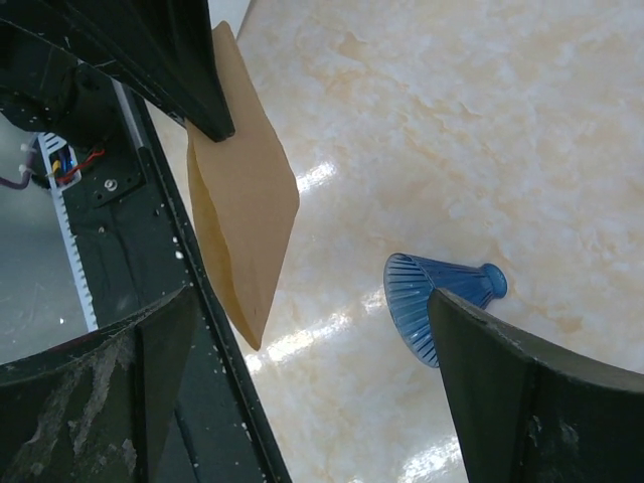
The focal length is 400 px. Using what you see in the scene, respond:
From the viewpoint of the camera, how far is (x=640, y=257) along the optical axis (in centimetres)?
32.9

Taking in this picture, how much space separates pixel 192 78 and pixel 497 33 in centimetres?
36.7

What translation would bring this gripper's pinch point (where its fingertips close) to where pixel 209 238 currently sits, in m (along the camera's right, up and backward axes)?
(-0.042, 0.023, -0.012)

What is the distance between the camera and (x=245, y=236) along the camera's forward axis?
0.174 m

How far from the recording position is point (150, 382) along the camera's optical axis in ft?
0.353

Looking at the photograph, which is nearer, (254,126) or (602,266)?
(254,126)

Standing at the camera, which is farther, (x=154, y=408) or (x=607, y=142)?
(x=607, y=142)

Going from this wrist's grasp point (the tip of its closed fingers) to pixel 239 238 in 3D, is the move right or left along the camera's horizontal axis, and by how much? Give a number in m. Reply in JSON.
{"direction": "left", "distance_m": 0.032}

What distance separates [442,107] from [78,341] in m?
0.385

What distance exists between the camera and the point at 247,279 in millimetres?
174

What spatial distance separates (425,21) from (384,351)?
346 mm

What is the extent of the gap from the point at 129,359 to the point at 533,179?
36.9 centimetres

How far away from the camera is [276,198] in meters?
0.200

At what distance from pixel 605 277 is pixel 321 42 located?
1.204 ft

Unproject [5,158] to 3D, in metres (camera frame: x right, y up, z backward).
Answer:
(-0.403, 0.110, -0.496)

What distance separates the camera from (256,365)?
37.8 cm

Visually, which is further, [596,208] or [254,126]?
[596,208]

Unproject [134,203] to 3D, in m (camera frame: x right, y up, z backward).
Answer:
(-0.212, 0.046, -0.443)

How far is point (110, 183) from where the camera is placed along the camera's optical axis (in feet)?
1.463

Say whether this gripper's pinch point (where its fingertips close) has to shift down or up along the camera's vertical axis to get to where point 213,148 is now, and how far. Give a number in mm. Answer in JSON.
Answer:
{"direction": "up", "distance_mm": 61}

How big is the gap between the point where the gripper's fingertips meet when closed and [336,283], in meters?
0.231

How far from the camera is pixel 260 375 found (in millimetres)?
376

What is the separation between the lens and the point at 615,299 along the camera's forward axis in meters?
0.326

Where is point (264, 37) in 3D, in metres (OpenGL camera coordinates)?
(-0.068, 0.243, -0.459)

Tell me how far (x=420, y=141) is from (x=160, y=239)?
0.292m

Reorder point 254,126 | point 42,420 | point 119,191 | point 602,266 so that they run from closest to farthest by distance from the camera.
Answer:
1. point 42,420
2. point 254,126
3. point 602,266
4. point 119,191

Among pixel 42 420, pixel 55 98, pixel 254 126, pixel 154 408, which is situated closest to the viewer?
pixel 42 420
